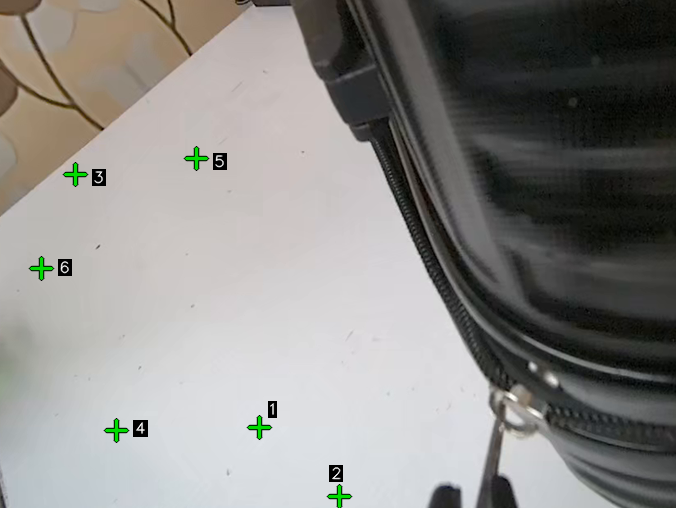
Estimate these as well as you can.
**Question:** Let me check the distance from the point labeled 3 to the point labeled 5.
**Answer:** 18.1 centimetres.

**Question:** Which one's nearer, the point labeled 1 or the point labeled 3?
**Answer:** The point labeled 1.

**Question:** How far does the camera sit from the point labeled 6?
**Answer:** 54.5 centimetres.

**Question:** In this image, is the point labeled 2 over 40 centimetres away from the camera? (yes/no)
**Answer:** No.

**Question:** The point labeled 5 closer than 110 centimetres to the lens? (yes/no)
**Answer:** Yes.

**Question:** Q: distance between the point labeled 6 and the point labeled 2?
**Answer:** 39.2 centimetres.

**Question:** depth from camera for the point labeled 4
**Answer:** 36.8 centimetres.

